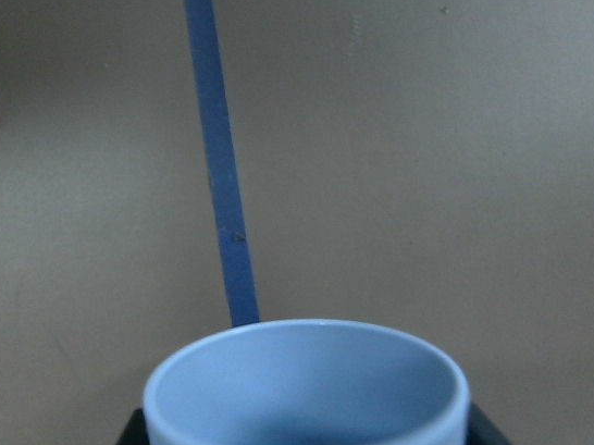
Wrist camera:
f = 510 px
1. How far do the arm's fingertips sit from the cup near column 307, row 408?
0.004 m
